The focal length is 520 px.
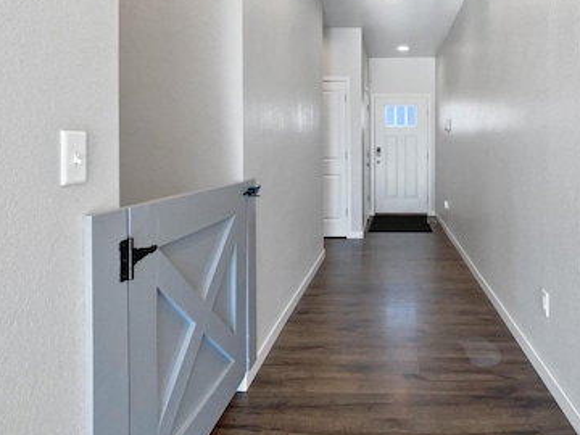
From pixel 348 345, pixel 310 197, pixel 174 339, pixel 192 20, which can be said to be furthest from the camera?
pixel 310 197

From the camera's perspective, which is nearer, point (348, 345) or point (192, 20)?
point (192, 20)

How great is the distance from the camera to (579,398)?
1972 millimetres

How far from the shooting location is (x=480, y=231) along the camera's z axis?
4.00 metres

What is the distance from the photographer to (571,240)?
198cm

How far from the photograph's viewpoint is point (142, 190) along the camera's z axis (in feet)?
8.00

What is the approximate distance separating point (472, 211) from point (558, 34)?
252cm

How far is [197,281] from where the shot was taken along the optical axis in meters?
1.88

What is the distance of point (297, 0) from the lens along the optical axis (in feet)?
12.0

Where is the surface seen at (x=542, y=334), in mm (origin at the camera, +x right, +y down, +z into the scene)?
(1197, 547, 2431)

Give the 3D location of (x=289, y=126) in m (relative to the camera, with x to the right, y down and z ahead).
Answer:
(0.00, -0.62, 3.44)

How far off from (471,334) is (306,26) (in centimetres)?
263

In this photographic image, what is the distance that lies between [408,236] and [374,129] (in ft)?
7.70

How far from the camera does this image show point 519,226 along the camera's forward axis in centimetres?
278

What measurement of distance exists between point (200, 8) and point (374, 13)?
3.40 meters

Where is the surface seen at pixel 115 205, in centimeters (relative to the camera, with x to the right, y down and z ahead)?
(-43, -3, 132)

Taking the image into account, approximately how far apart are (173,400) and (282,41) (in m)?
2.30

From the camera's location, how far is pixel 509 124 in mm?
2945

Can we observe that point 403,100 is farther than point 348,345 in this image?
Yes

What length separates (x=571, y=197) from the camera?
76.7 inches

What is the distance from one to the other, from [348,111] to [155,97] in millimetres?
3893

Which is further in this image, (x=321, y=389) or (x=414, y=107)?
(x=414, y=107)

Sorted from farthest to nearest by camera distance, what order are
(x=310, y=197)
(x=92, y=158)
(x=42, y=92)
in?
(x=310, y=197) > (x=92, y=158) > (x=42, y=92)
